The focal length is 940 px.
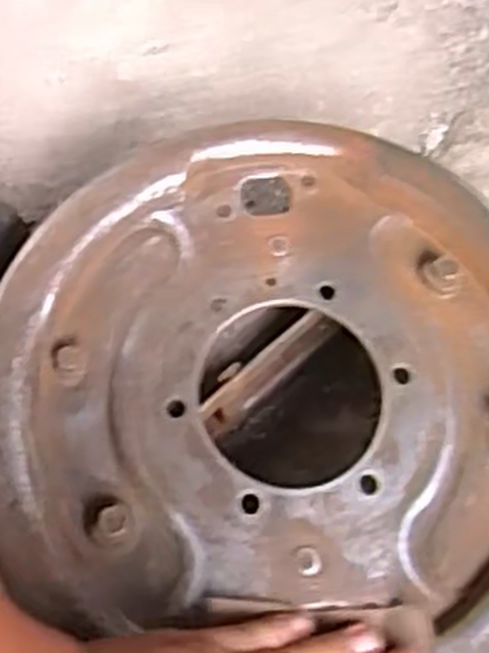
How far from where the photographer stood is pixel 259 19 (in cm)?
69.0

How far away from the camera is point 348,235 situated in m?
0.506

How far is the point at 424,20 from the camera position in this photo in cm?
66.9

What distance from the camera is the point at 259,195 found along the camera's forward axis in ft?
1.674

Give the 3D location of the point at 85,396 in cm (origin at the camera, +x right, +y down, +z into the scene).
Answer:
(-7.7, 3.2, 47.1)

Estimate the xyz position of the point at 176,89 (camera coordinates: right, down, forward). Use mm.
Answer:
(-50, -173, 674)

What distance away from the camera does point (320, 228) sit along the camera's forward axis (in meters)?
0.506

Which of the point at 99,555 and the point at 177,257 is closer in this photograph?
the point at 99,555

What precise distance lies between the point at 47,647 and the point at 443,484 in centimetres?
21.0

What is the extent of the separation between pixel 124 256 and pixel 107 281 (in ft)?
0.057

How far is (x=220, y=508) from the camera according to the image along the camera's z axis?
1.497 feet

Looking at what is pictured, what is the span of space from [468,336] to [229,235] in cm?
13.5

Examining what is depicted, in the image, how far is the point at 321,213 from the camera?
19.99 inches

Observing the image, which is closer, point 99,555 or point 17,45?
point 99,555

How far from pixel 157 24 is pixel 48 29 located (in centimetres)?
8.3

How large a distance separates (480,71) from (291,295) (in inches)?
10.49

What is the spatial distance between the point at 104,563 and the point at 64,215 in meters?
0.171

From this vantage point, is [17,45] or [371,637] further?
[17,45]

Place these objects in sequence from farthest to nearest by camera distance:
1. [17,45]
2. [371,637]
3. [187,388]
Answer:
1. [17,45]
2. [187,388]
3. [371,637]

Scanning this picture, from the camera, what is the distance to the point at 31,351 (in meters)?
0.464

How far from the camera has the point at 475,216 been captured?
49.7cm

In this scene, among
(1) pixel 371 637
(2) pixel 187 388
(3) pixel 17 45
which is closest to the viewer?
(1) pixel 371 637

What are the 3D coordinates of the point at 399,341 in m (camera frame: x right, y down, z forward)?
(0.080, 0.007, 0.491)
